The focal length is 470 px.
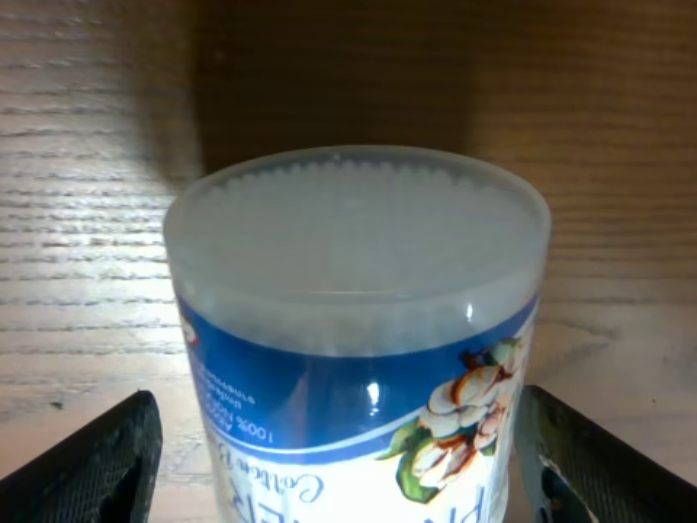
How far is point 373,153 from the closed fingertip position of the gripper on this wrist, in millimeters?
76

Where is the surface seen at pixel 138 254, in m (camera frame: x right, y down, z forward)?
(-0.059, -0.002, 0.130)

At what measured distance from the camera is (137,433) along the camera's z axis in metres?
0.085

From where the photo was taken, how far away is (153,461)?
9.2 centimetres

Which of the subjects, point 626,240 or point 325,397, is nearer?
point 325,397

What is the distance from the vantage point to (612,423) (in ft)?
0.765

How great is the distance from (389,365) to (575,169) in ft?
0.366

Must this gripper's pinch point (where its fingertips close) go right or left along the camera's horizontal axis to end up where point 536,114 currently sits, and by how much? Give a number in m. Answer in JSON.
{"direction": "right", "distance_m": 0.059}

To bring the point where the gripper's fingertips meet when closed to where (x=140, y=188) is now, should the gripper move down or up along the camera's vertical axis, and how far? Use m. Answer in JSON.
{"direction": "up", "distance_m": 0.054}

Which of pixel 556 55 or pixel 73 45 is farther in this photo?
pixel 556 55

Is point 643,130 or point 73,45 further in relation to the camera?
point 643,130

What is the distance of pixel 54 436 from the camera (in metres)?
0.153

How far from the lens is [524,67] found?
13.2cm

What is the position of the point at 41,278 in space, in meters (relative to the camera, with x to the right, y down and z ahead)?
(-0.085, 0.005, 0.126)

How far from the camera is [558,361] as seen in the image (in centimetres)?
19.9

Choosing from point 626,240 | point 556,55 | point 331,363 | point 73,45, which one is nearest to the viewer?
point 331,363

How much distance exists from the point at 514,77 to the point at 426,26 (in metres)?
0.031

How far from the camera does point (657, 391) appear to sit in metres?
0.229

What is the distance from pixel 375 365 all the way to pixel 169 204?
3.10 inches

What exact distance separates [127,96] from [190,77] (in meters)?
0.016

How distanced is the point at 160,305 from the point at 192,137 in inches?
2.07

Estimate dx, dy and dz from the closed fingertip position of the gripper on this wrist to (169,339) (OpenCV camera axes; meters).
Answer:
(-0.052, -0.010, 0.051)

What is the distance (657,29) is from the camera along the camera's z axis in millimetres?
136

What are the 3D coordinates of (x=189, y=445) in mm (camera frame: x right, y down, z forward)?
(-59, 68, 171)

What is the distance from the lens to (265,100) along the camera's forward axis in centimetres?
11.8

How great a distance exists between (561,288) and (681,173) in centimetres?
5.5

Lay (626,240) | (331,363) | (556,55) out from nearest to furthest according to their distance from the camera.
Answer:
1. (331,363)
2. (556,55)
3. (626,240)
